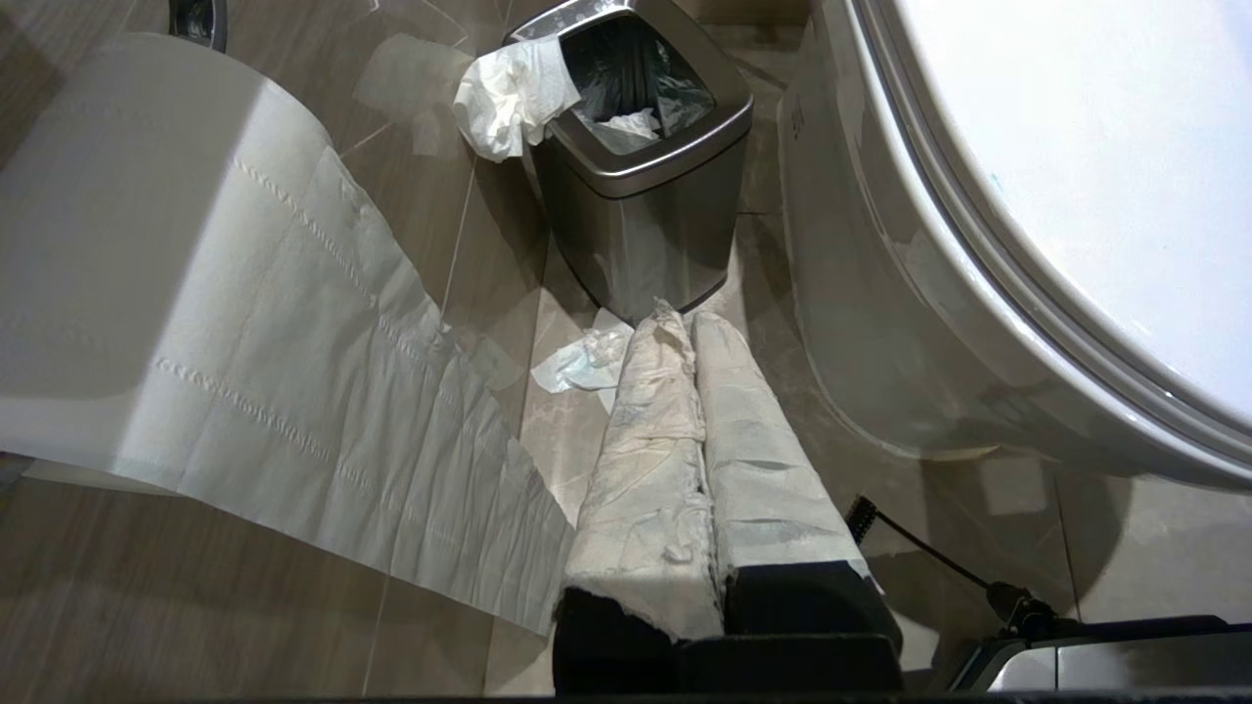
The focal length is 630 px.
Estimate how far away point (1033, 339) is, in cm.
31.4
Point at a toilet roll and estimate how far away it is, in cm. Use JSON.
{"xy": [237, 370], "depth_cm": 15.0}
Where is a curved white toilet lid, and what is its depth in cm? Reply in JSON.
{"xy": [1089, 91], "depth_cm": 33.3}
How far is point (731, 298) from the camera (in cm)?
79.3
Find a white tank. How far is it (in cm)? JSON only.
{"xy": [1014, 135], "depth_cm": 32.6}
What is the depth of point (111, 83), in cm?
14.2
